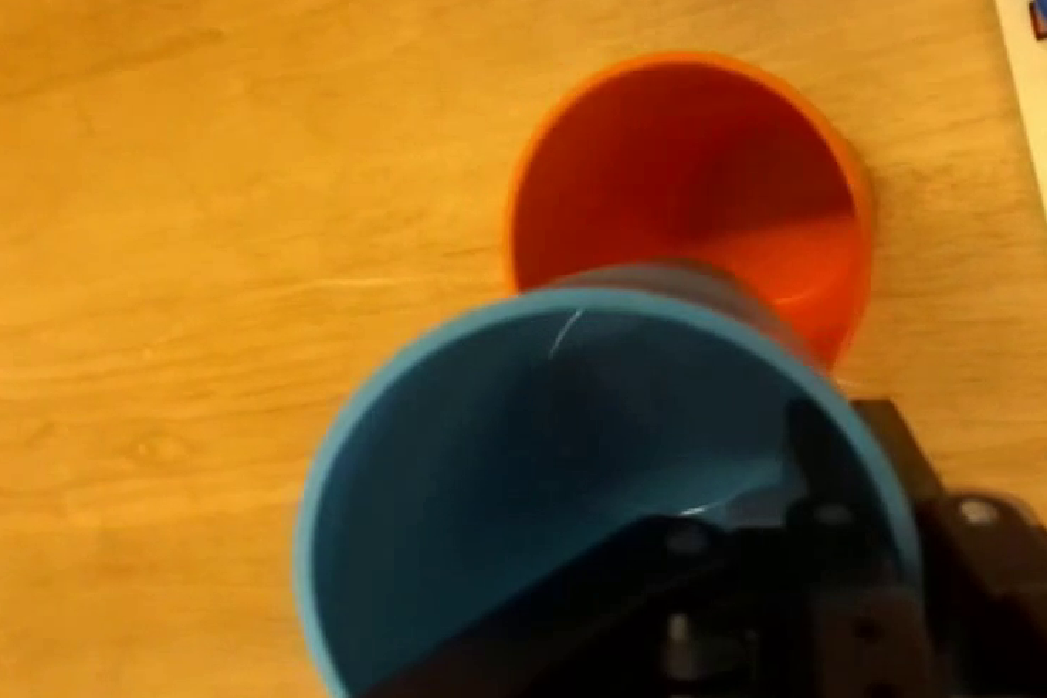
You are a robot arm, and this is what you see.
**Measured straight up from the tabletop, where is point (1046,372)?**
0.0 centimetres.

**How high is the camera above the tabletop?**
28.1 centimetres.

